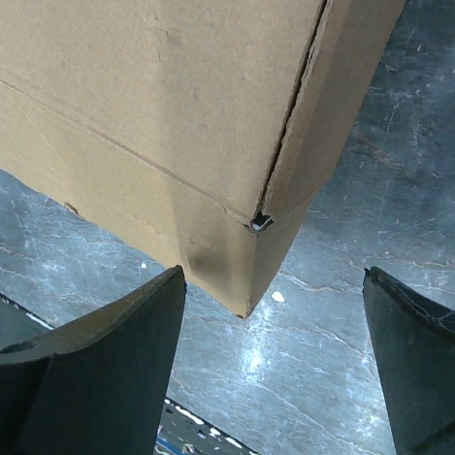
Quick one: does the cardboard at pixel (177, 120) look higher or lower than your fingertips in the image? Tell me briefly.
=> In the image, the cardboard at pixel (177, 120) appears higher than the fingertips.
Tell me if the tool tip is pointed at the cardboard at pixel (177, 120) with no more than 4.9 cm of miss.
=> nope
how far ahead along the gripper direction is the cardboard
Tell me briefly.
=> Close to 1.4 cm.
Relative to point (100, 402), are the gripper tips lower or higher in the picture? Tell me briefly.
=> In the picture, the gripper tips appear higher than point (100, 402).
